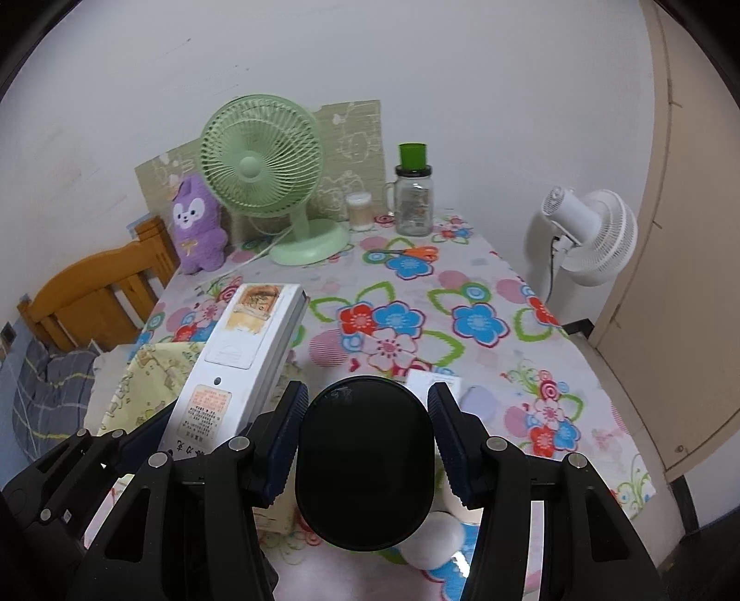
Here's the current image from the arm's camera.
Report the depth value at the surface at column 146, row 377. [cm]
The range from the camera to the surface at column 146, row 377 is 24.9 centimeters.
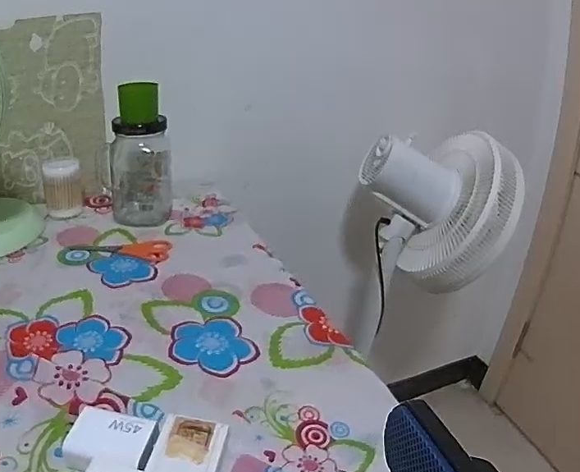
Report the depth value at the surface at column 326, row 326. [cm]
The range from the camera to the surface at column 326, row 326 is 49.3 centimeters.
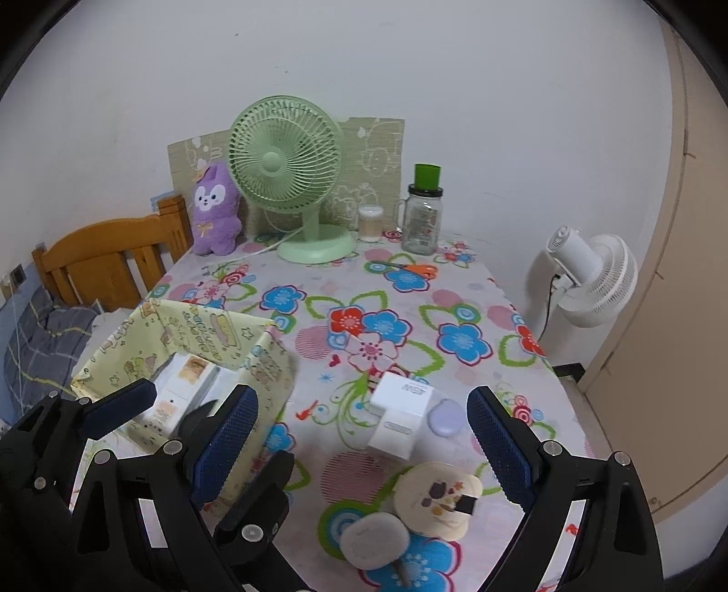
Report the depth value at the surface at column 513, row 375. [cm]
The range from the camera to the surface at column 513, row 375 is 31.6 centimeters.
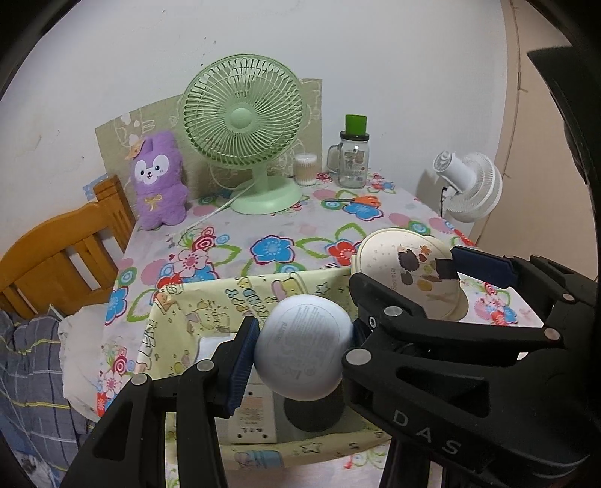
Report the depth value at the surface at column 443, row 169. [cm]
The range from the camera to the surface at column 443, row 169 is 62.7 centimeters.
